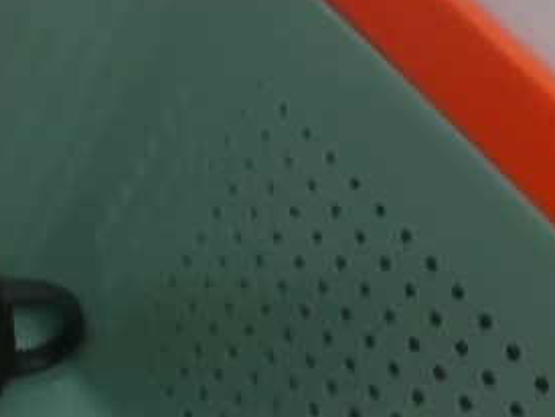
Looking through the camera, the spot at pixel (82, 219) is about 40.0 cm away.
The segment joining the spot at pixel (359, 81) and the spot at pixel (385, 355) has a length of 7.2 cm.
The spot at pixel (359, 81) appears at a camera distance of 32.3 cm.
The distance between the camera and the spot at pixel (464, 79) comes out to 30.5 cm.
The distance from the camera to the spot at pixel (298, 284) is 34.4 cm.
